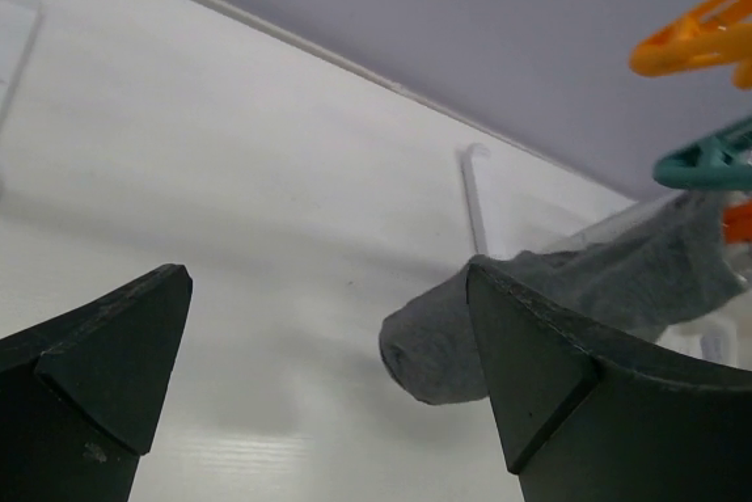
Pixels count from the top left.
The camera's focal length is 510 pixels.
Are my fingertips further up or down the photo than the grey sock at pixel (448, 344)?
up
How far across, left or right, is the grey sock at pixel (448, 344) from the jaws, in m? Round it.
right: 0.07 metres
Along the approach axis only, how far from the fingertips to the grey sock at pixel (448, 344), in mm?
roughly 65 millimetres
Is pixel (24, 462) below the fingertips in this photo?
yes
